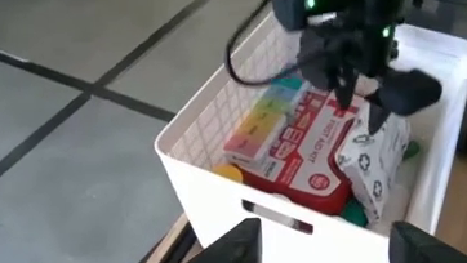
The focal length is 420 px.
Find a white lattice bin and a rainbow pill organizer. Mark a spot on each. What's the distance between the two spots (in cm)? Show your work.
White lattice bin: pixel (330, 262), depth ≈ 45.7 cm
Rainbow pill organizer: pixel (256, 134), depth ≈ 59.7 cm
Gap across the image ≈ 17.8 cm
Depth gap = 59.7 - 45.7 = 14.0 cm
Distance = sqrt(gap across the image^2 + depth gap^2) = sqrt(17.8^2 + 14.0^2) = 22.6 cm
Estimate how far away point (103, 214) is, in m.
1.610
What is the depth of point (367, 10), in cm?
40.7
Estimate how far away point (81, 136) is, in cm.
187.6
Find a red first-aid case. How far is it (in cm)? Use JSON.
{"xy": [298, 173], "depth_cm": 58.3}
